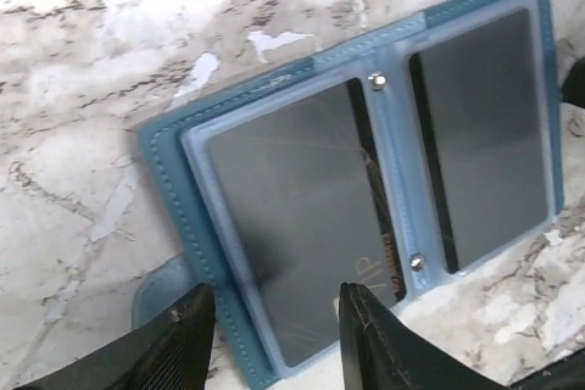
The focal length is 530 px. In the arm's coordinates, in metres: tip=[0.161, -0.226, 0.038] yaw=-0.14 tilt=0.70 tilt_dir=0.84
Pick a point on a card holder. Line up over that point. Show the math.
Card holder: pixel (360, 170)
Where the gripper would land: (250, 268)
Offset right in the image: about 0.038 m
Offset up in the image: about 0.029 m
Image right, in the arm's axes = (cos(yaw), sin(yaw)) = (cos(-0.14), sin(-0.14)) = (0.990, -0.140)
Image up, in the arm's axes = (-sin(yaw), cos(yaw)) = (0.140, 0.990)
Move = offset right * image right + offset up * image up = 0.038 * (0.990, -0.140) + 0.029 * (0.140, 0.990) = (0.042, 0.023) m
Target = tip + move = (0.161, -0.226) + (0.042, 0.023) = (0.203, -0.203) m
Length of the move = sqrt(0.042^2 + 0.023^2) = 0.048 m
Lined up already (within 0.02 m)? 0.048 >= 0.02, so no
